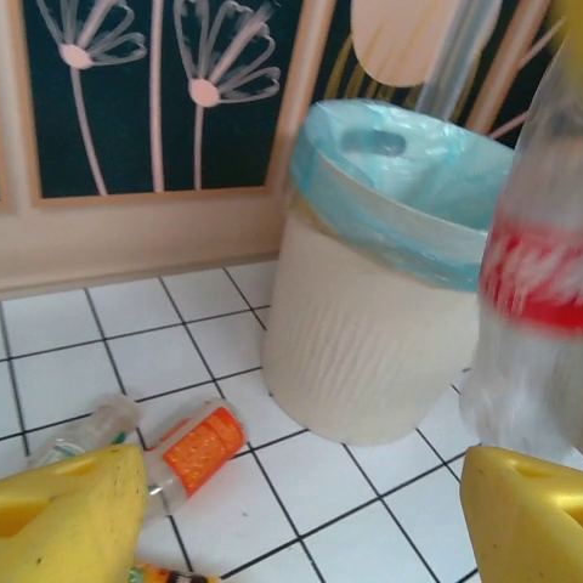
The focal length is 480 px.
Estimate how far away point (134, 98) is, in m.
0.551
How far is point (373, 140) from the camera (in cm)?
54.5
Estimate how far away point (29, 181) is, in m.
0.550
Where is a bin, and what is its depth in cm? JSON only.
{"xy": [351, 358], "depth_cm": 44.4}
